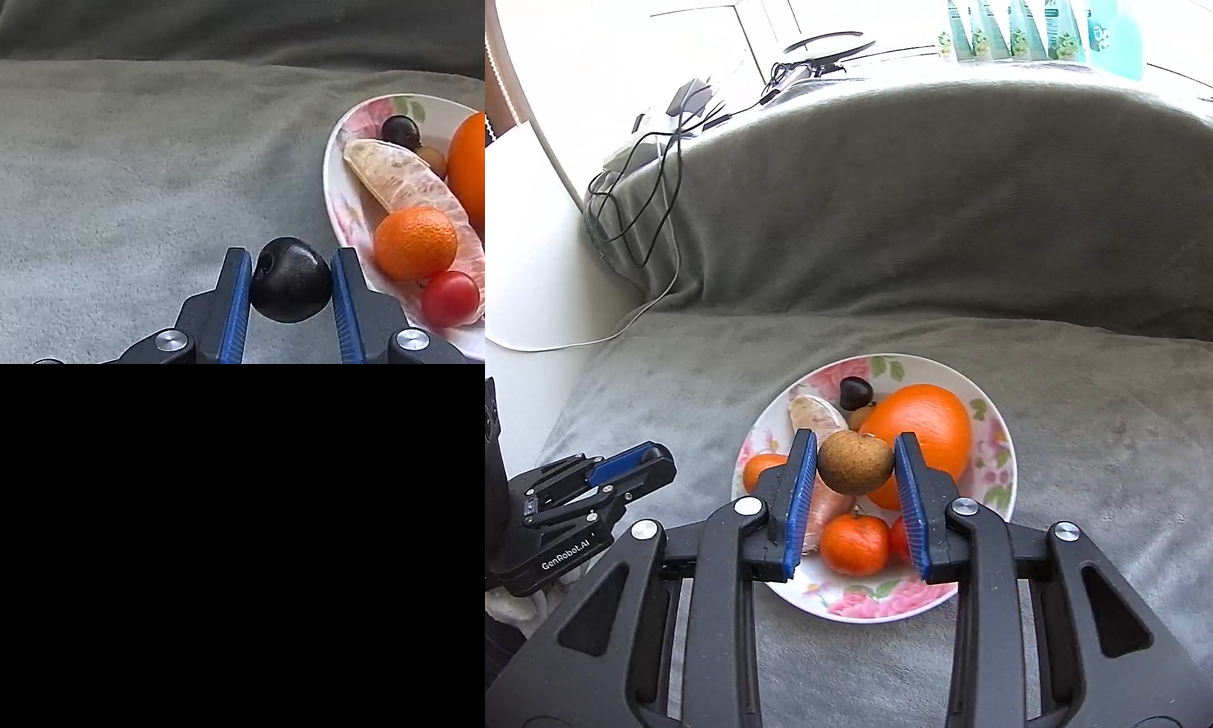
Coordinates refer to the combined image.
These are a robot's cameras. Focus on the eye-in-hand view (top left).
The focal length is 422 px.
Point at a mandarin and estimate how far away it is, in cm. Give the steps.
Position in the image: (414, 243)
Edges: (413, 283), (418, 205)
Span in pixels = √((418 - 413)² + (283 - 205)²) = 78 px
True span ≈ 3.3 cm
Depth = focal length · true span / span in pixels = 422 · 3.3 / 78 = 17.9 cm
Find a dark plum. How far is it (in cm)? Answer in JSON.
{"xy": [290, 287], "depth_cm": 11.5}
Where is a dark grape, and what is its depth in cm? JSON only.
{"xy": [400, 129], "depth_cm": 23.5}
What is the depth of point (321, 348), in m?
0.169
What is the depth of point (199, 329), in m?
0.085
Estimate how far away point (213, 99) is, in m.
0.259
